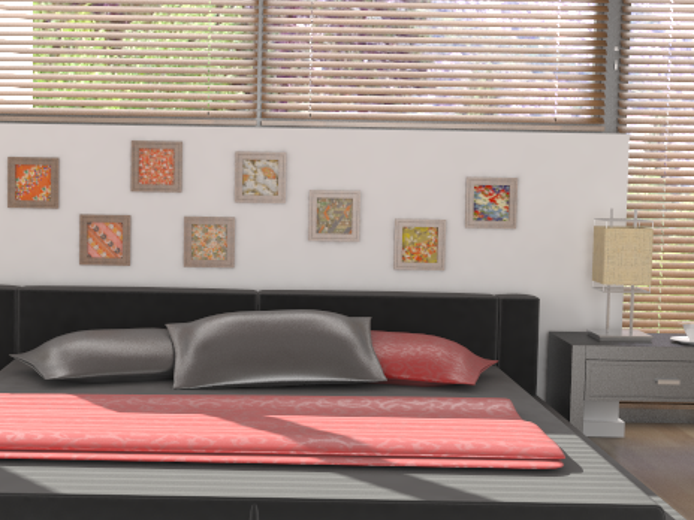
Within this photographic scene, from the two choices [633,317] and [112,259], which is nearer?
[112,259]

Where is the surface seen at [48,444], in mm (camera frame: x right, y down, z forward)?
(-747, 463, 3275)

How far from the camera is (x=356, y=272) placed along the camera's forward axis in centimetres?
525

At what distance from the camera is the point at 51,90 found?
215 inches

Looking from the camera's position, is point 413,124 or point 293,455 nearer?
point 293,455

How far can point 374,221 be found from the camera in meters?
5.24

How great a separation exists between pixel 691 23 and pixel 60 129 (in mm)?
2629

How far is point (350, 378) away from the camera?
4431 millimetres

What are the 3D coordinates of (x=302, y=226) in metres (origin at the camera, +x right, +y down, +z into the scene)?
(-0.18, -0.13, 5.23)

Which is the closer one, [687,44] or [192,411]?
[192,411]

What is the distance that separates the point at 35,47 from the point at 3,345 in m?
1.29

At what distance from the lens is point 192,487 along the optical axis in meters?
3.04

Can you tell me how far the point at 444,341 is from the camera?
4706 millimetres

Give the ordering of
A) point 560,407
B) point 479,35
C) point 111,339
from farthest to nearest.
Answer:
point 479,35, point 560,407, point 111,339

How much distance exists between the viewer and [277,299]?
505cm

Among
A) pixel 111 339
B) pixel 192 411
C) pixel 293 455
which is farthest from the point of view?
pixel 111 339

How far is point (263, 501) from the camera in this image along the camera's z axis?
2968 mm

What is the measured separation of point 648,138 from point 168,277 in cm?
206

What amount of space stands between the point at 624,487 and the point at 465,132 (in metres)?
2.31

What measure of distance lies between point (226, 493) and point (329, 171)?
7.86 feet

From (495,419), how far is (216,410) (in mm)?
809

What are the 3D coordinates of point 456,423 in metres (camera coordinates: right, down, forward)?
(0.30, 0.45, 3.64)

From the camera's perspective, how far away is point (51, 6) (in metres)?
5.38
